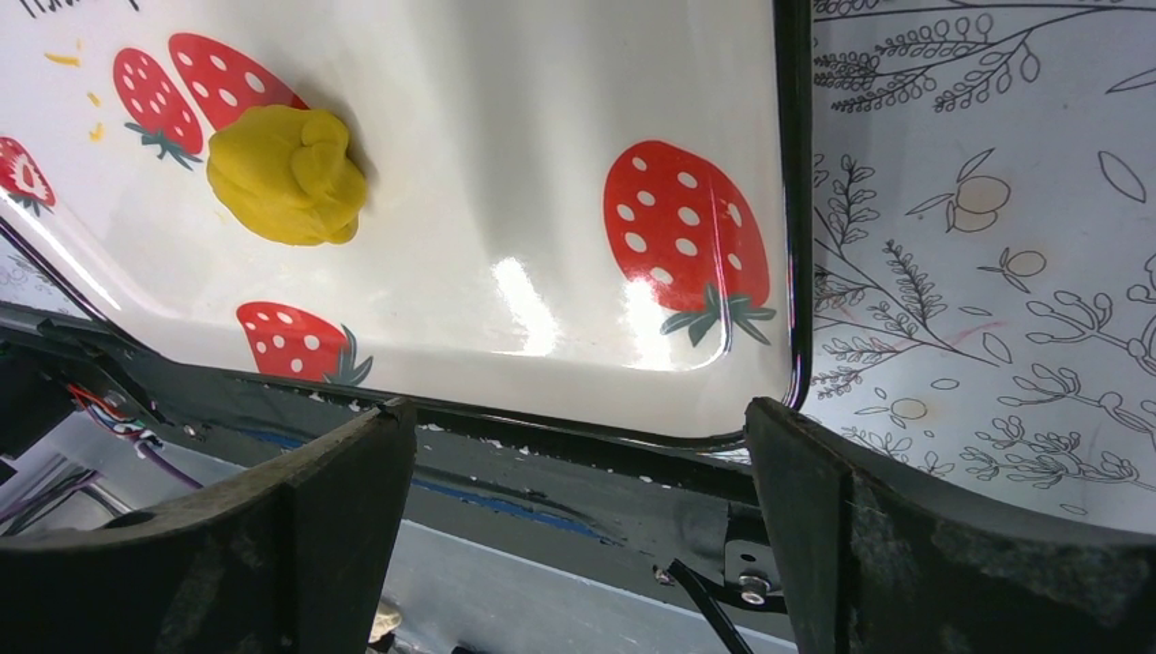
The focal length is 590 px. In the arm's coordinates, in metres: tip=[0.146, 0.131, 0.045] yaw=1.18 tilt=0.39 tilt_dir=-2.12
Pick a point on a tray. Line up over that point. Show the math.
Tray: at (555, 282)
Spot straight below the gripper: (633, 300)
Gap right in the picture ≈ -0.025 m
Gap up in the picture ≈ -0.002 m
Picture right, in the arm's axes = (cos(yaw), sin(yaw)) = (cos(1.18), sin(1.18)) = (0.381, 0.925)
Picture up, in the arm's axes = (-sin(yaw), cos(yaw)) = (-0.925, 0.381)
Move = gap right × picture right + gap up × picture up = -0.025 × (0.381, 0.925) + (-0.002) × (-0.925, 0.381) = (-0.008, -0.024) m
New position = tip + move = (0.146, 0.131) + (-0.008, -0.024) = (0.138, 0.107) m
Length of the move = √((-0.008)² + (-0.024)²) = 0.025 m
Lined up to begin with (within 0.02 m)? 0.025 ≥ 0.02, so no
